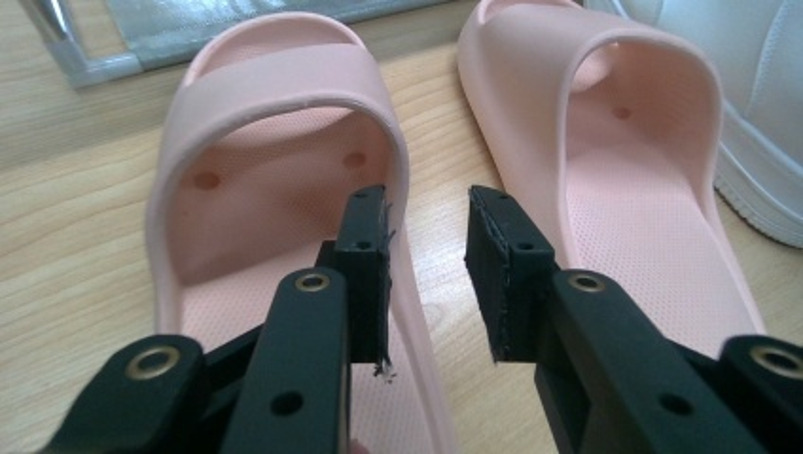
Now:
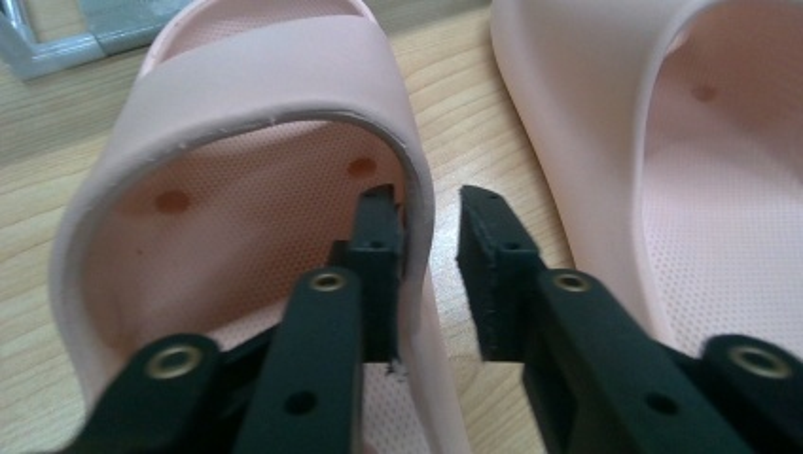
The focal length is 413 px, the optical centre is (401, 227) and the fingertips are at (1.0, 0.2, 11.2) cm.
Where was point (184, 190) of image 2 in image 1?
[215, 172]
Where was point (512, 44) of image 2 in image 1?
[473, 69]
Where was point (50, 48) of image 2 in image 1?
[100, 63]
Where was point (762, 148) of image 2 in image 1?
[660, 153]
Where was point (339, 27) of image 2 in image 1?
[340, 51]
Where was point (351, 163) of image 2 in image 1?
[345, 157]
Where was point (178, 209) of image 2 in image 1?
[211, 186]
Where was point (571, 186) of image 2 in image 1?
[516, 178]
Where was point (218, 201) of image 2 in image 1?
[242, 181]
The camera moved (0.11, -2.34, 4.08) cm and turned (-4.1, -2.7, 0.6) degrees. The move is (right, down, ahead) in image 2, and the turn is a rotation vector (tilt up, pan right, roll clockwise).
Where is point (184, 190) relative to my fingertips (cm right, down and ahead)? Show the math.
Match in image 1: (215, 172)
Lens distortion: small
Corrected for the turn = (215, 172) rotated by (4.1, 2.7, -0.6) degrees = (235, 145)
Shift in x = 235 - 184 = 51 px
Pixels from centre = 235 - 401 = -166 px
Depth = (focal length · move right - pixels from centre · move ahead) / shift = (413 · 0.11 - (-166) · 4.08) / 51 = (45.43 - (-677.28)) / 51 = 722.71 / 51 = 14.2 cm
Right of the camera = (x - centre x) · depth / focal length = (184 - 401) · 14.2 / 413 = -7.5 cm
Down from the camera = (y - centre y) · depth / focal length = (190 - 227) · 14.2 / 413 = -1.3 cm
Offset = (right, down, depth) - fingertips = (-7.5, -1.3, 14.2) - (1.0, 0.2, 11.2) = (-8.5, -1.5, 3.0) cm
Between the fingers? no
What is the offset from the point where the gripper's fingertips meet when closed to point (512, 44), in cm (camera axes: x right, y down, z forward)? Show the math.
Match in image 1: (473, 69)
Lens distortion: small
Corrected for the turn = (473, 69) rotated by (4.1, 2.7, -0.6) degrees = (494, 32)
Shift in x = 494 - 512 = -18 px
Pixels from centre = 494 - 401 = 93 px
Depth = (focal length · move right - pixels from centre · move ahead) / shift = (413 · 0.11 - 93 · 4.08) / (-18) = (45.43 - 379.44) / (-18) = -334.01 / (-18) = 18.6 cm
Right of the camera = (x - centre x) · depth / focal length = (512 - 401) · 18.6 / 413 = 5.0 cm
Down from the camera = (y - centre y) · depth / focal length = (44 - 227) · 18.6 / 413 = -8.2 cm
Offset = (right, down, depth) - fingertips = (5.0, -8.2, 18.6) - (1.0, 0.2, 11.2) = (4.0, -8.4, 7.4) cm
Between the fingers? no
